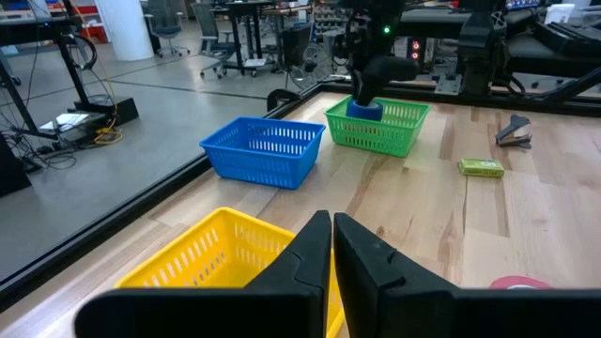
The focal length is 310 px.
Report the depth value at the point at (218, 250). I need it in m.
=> 0.296
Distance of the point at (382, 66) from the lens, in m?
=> 0.440
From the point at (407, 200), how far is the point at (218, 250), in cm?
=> 20.6
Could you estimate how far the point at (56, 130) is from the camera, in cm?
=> 242.8
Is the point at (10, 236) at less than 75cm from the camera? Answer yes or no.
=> No
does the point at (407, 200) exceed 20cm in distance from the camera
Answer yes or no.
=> Yes
